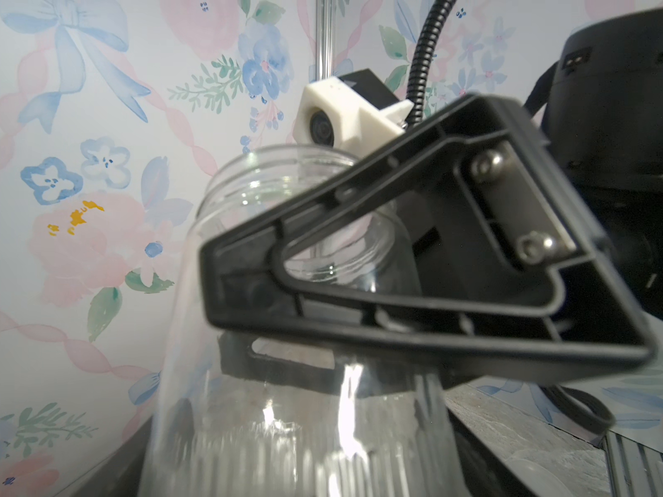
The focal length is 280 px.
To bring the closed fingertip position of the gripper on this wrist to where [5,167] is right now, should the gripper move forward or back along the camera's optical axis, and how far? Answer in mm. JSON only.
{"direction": "forward", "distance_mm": 232}

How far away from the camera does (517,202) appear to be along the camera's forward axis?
6.6cm

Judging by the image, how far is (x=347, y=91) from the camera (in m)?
0.13

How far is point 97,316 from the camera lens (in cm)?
43.7

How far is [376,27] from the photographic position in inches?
25.42

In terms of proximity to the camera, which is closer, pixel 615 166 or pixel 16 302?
pixel 615 166

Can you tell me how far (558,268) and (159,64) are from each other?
1.921 ft

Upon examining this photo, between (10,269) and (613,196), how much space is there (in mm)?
589

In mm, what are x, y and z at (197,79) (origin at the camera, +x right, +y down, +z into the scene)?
(-248, -290, 501)

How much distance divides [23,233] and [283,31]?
601 mm

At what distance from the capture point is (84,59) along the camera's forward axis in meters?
0.37

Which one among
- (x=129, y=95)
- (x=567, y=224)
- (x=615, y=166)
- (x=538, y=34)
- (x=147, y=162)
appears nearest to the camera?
(x=567, y=224)

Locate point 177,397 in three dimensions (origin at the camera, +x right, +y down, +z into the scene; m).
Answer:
(-0.037, 0.034, 0.065)

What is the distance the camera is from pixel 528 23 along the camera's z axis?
0.50 meters

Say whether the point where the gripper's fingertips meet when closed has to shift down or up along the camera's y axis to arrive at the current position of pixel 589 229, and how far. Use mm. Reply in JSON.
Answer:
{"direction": "up", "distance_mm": 56}

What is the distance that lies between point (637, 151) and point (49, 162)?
1.857ft

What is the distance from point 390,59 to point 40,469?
97.2 cm

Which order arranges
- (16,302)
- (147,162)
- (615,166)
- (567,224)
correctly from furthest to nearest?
1. (147,162)
2. (16,302)
3. (615,166)
4. (567,224)

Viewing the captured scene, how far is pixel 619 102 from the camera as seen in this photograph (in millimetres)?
116

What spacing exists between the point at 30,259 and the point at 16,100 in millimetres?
192

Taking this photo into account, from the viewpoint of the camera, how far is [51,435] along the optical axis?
41.0cm

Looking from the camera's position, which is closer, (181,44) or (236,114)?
(181,44)

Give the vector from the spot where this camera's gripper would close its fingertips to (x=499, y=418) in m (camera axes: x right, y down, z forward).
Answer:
(0.359, 0.284, 0.509)

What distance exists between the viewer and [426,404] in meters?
0.07

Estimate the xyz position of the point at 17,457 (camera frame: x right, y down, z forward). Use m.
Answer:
(-0.473, 0.294, 0.380)

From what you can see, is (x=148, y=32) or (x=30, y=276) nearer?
(x=30, y=276)

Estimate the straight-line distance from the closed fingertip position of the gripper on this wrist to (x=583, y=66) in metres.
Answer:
0.17
